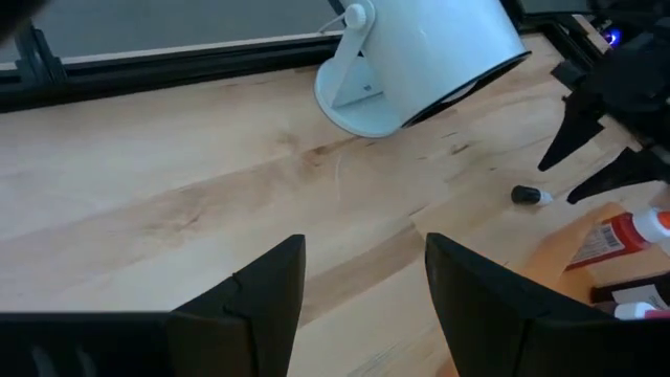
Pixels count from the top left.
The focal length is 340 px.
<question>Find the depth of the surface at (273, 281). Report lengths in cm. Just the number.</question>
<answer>7.2</answer>
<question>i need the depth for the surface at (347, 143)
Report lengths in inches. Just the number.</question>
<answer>13.0</answer>
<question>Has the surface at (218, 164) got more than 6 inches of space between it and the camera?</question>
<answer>yes</answer>
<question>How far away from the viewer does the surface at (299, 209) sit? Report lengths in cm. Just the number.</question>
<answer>28.1</answer>
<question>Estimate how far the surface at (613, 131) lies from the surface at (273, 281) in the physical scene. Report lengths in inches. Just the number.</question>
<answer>25.5</answer>
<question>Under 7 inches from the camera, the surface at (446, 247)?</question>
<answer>yes</answer>
